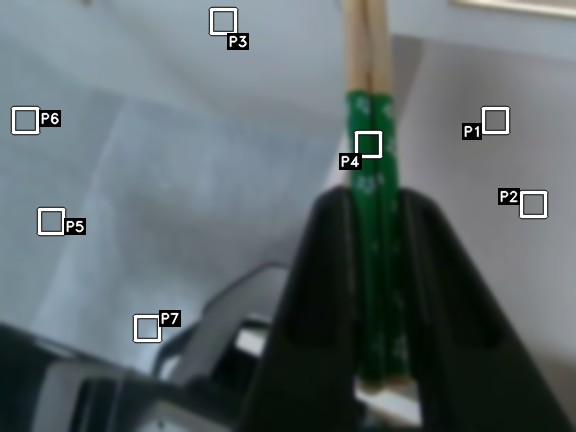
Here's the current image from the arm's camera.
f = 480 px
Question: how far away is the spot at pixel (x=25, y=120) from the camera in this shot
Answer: 45.0 in

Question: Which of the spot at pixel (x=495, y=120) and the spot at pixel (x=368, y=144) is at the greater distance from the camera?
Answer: the spot at pixel (x=495, y=120)

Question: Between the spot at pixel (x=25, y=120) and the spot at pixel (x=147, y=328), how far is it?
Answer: 22.0 in

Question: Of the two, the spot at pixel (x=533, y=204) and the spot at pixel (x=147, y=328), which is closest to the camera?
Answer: the spot at pixel (x=533, y=204)

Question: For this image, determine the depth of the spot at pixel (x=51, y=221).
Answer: 50.8 in

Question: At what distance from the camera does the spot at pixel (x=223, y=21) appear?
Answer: 22.8 in

